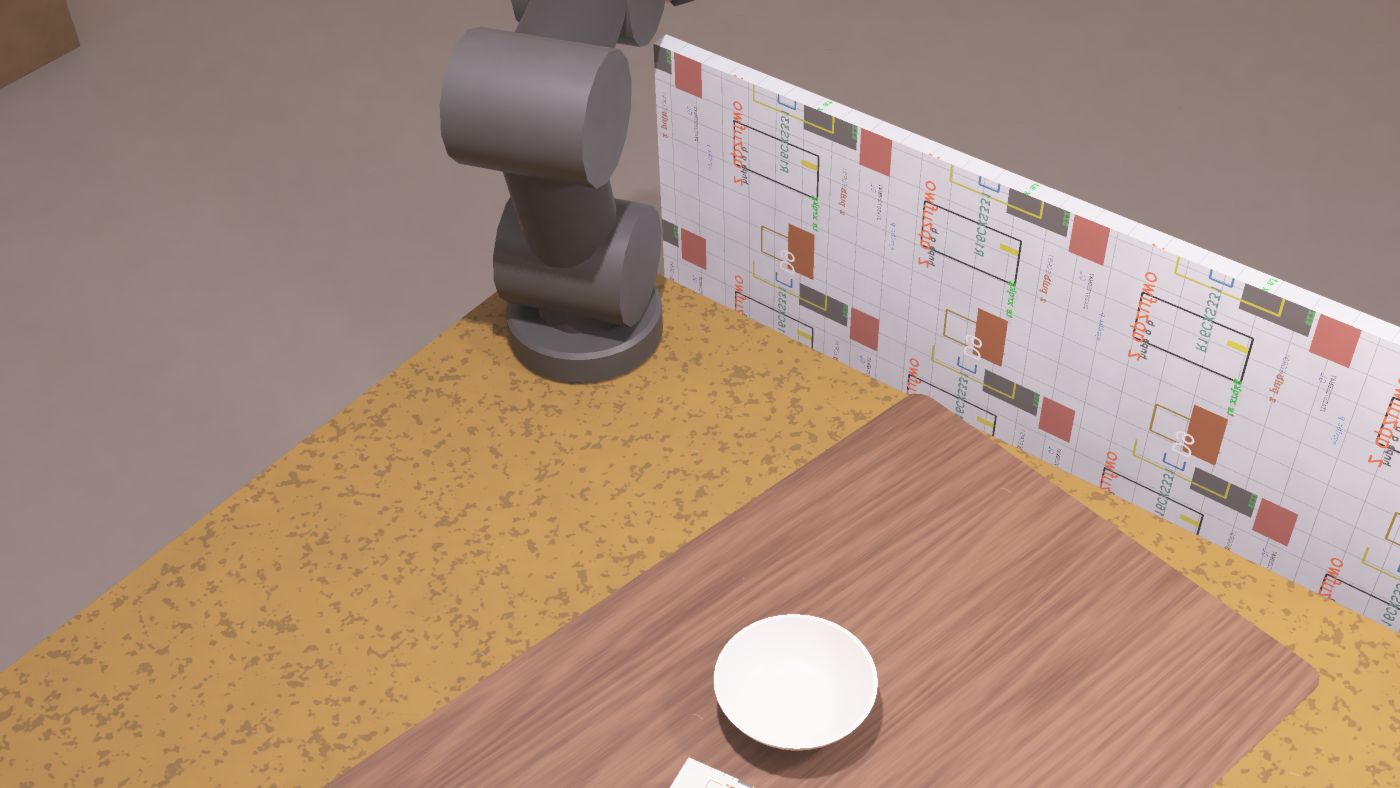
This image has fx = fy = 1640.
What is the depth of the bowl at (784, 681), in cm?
116.7
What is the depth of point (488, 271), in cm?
281.0
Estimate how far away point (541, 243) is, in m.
1.341
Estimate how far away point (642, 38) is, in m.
1.492
